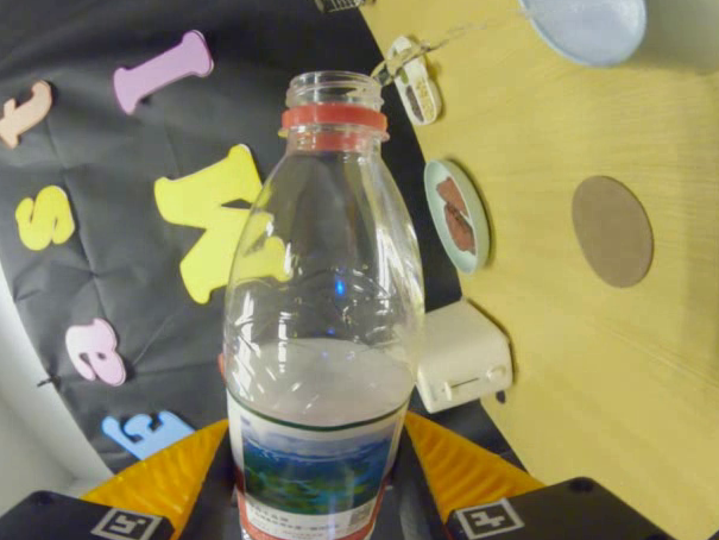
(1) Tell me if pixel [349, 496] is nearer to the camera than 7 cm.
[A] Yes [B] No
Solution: [B]
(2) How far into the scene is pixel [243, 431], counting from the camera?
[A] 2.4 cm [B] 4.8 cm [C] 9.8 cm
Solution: [C]
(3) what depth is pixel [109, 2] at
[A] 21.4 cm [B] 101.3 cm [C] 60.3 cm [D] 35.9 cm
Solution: [C]
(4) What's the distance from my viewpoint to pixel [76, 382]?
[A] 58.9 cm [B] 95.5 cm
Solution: [B]
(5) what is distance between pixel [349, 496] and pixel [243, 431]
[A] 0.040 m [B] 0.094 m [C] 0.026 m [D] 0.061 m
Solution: [A]
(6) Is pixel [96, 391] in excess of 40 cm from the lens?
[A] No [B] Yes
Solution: [B]
